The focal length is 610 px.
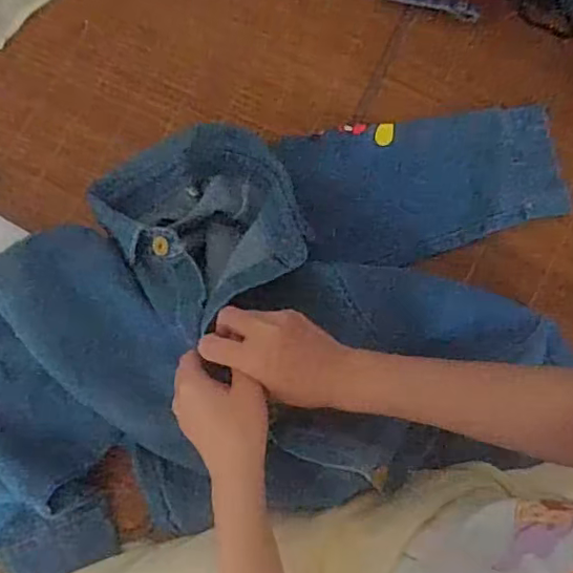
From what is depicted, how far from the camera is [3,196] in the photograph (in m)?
0.697

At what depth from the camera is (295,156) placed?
66.6 cm

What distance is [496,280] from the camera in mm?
636

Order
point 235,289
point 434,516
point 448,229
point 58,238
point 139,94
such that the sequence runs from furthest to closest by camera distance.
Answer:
1. point 139,94
2. point 448,229
3. point 58,238
4. point 235,289
5. point 434,516

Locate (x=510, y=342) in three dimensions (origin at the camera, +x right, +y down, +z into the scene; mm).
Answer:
(214, 54, 564)

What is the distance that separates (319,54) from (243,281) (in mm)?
346

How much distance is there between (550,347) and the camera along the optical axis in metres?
0.559

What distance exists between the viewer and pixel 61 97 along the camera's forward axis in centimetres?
72.5

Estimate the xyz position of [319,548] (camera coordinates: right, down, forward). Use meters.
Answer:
(0.026, 0.204, 0.462)

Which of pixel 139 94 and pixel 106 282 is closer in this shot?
pixel 106 282

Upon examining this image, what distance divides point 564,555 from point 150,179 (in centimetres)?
48.6

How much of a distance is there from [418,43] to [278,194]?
28.8cm

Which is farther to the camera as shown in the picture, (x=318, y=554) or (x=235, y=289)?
(x=235, y=289)

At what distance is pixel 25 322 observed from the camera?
55.4cm

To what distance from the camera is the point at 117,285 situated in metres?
0.571

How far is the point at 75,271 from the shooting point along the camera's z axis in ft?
1.859

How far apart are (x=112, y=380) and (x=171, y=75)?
0.377 m

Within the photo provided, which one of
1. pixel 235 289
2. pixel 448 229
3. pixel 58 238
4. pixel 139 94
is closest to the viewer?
pixel 235 289

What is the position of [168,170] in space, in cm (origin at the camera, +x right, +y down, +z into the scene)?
(-11.6, -11.4, 61.0)

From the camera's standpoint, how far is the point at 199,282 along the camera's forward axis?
556 millimetres

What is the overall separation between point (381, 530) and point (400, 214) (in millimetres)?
337

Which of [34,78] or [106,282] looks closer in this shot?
[106,282]

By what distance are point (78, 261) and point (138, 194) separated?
3.55 inches
